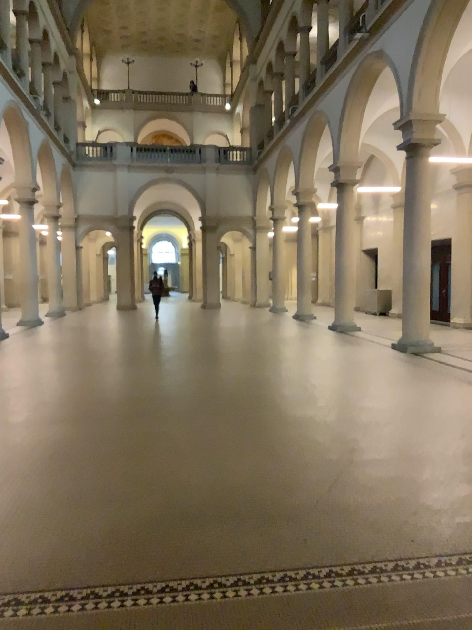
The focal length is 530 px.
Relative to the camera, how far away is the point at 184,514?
3.41m

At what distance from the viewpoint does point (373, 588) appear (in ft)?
8.58

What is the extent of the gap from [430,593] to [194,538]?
1306 mm

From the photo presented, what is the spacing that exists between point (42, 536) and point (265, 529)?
1.34 metres

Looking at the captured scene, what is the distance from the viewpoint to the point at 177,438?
16.0 feet

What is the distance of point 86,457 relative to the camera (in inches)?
173

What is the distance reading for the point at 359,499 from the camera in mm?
3613

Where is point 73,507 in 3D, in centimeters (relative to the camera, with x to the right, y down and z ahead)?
(-107, 132, 351)

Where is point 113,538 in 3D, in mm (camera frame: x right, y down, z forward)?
(-719, 1360, 3104)

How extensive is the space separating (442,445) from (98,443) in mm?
3062

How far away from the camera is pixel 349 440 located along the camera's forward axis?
4.78 metres

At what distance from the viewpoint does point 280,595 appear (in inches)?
101

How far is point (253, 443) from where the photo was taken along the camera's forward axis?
474 centimetres

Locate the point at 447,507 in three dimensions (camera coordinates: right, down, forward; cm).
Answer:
(141, 132, 350)

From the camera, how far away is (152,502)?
3.59 metres
